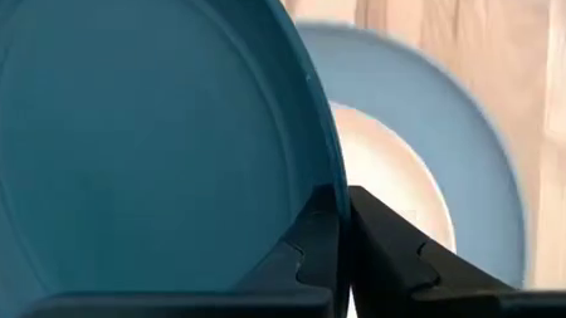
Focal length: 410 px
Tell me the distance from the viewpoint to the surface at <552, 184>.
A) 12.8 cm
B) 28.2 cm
B
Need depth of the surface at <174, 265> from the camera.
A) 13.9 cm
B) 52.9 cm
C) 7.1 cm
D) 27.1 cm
A
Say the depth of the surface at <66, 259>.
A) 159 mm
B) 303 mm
A
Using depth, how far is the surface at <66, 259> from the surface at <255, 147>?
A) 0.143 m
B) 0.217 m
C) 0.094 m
C
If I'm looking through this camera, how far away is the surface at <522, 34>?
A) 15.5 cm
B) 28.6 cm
B
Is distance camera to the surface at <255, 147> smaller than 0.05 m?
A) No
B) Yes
A
